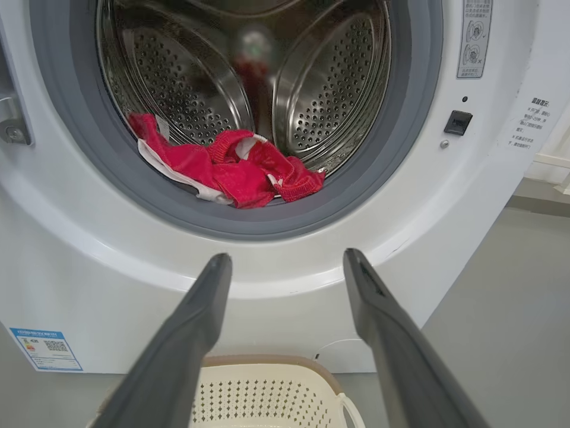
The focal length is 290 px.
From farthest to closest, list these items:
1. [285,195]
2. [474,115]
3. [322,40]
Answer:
[322,40] > [285,195] > [474,115]

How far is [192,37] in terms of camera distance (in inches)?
18.34

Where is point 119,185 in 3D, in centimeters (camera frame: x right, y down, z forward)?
(-15.3, -2.6, 27.2)

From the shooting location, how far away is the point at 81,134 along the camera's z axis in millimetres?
241

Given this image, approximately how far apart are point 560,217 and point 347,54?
1285 mm

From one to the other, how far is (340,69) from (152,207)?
1.255ft

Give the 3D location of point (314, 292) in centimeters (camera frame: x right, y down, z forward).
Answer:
(3.7, 9.7, 35.8)

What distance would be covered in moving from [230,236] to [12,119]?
0.690 feet

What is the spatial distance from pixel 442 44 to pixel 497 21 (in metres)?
0.046

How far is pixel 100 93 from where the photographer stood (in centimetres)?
25.6

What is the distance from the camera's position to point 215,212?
0.315 m

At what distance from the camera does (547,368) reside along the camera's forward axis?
0.569 metres

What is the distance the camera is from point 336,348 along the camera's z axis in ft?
1.450

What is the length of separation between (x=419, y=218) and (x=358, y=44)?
317 mm

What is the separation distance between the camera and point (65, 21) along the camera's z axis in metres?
0.199

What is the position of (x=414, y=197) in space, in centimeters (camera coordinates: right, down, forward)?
(13.9, -1.8, 30.7)

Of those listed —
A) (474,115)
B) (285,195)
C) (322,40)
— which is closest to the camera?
(474,115)

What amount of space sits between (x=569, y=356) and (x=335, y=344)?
592mm

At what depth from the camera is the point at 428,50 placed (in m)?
0.225

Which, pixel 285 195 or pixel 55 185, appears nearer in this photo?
pixel 55 185

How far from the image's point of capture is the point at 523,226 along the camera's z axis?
104.0cm

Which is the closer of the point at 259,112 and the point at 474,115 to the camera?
the point at 474,115
